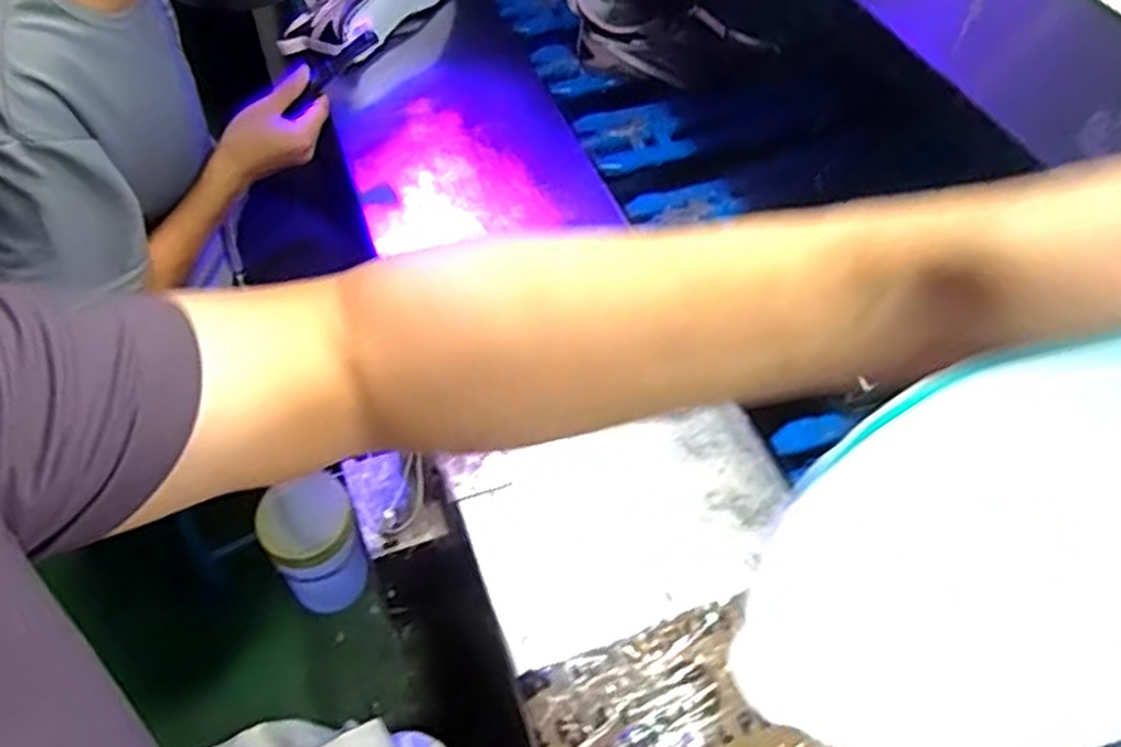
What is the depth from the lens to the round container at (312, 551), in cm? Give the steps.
Opposite edges: (291, 480), (336, 613)
True span parallel to the image plane ≈ 11.7 cm
Apparent span = √((336 − 291)² + (613 − 480)²) = 140 px
Focal length ≈ 810 px
Distance from the camera = focal length × true span ÷ apparent span = 810 × 11.7 ÷ 140 = 67.7 cm
